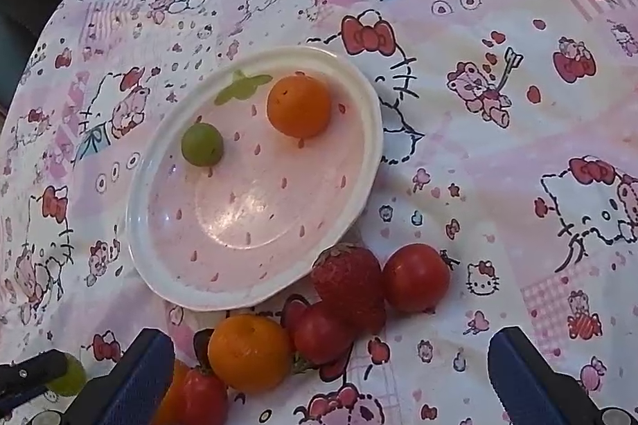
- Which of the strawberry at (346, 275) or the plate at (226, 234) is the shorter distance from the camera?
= strawberry
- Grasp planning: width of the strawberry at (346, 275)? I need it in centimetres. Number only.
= 4.0
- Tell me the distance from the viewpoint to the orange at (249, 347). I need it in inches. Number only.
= 8.0
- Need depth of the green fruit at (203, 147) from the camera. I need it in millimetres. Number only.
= 302
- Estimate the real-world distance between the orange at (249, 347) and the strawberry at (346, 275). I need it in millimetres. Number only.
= 62
